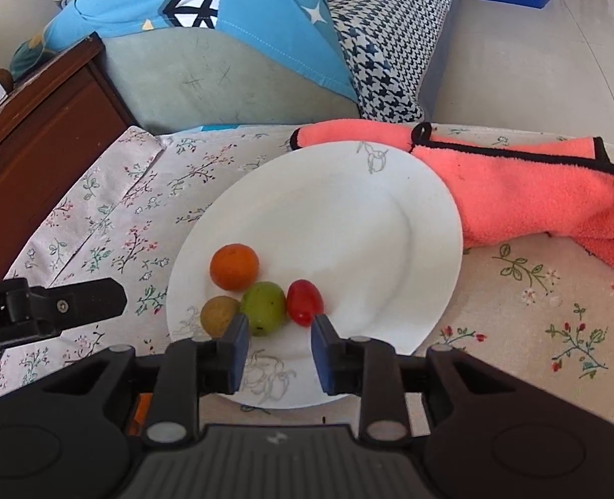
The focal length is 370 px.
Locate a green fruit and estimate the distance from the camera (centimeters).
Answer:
[264,307], 21.2 centimeters

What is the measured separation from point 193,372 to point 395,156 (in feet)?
0.745

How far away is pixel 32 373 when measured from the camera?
0.267 meters

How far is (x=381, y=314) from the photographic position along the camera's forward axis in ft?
0.669

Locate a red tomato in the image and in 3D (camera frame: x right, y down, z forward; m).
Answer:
(304, 301), at (-0.001, 0.030, 0.211)

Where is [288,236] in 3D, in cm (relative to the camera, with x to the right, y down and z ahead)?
(-1.4, -1.0, 27.3)

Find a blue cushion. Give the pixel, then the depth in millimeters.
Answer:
(201, 13), 313 millimeters

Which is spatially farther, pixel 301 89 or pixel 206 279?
pixel 301 89

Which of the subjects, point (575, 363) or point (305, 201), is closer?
point (575, 363)

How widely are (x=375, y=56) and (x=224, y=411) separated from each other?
0.408m

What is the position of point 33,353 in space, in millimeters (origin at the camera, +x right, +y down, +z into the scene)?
(-267, 107, 287)

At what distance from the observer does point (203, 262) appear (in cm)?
28.0

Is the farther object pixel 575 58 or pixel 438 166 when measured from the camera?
pixel 575 58

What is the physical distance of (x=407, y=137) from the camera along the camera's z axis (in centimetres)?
27.4

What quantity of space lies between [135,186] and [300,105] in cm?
22.5

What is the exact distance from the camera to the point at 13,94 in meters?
0.334

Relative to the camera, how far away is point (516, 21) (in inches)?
42.50

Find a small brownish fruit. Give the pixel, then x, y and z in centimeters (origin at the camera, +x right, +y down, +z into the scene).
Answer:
(219, 315), at (-5.2, 4.0, 21.8)

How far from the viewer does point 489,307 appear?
198 millimetres

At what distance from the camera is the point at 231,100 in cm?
40.7

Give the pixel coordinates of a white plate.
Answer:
(357,219)

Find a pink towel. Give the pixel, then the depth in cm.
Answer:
(558, 199), 17.8 cm

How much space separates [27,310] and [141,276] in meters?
0.208
